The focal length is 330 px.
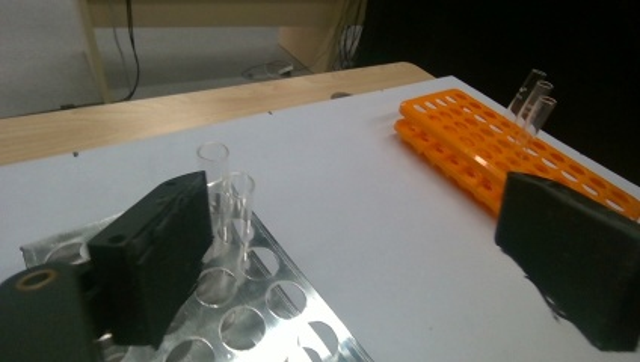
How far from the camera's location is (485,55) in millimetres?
1143

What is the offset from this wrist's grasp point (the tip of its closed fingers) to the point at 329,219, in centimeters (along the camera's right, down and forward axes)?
(-0.1, 2.7, 17.9)

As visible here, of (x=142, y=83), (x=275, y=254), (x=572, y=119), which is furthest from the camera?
(x=142, y=83)

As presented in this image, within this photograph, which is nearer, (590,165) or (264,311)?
(264,311)

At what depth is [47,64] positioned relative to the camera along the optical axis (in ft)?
5.110

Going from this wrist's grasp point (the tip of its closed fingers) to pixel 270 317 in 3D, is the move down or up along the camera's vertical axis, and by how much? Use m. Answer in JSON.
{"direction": "down", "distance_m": 0.053}

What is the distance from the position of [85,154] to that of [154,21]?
1271 mm

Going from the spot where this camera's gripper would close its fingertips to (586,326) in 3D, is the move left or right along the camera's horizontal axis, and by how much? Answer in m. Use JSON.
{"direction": "right", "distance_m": 0.043}

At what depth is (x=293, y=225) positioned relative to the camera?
27.8cm

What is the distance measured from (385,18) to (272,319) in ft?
4.682

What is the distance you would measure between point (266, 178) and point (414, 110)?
0.189 meters

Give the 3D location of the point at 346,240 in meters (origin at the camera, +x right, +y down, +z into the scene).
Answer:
(0.022, 0.051, 0.279)

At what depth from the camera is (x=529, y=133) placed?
0.355 metres

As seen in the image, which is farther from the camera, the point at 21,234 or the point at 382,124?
the point at 382,124

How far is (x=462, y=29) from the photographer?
119.1 centimetres

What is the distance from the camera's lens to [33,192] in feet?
0.811

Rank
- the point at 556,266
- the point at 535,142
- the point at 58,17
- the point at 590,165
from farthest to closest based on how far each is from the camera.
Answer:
the point at 58,17, the point at 590,165, the point at 535,142, the point at 556,266

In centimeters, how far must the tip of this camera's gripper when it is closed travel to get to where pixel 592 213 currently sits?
6.6

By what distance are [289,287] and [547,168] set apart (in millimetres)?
320

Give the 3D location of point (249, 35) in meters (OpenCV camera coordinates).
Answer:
(-0.482, -1.000, 2.241)

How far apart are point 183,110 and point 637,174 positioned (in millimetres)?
1134

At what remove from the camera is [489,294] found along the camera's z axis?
27.0cm

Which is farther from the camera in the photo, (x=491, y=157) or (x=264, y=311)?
(x=491, y=157)

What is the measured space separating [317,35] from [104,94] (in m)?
1.115

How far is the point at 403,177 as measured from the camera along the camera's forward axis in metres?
0.360

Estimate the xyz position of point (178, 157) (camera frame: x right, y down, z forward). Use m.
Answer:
(-0.133, -0.022, 0.308)

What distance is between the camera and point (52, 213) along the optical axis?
0.778ft
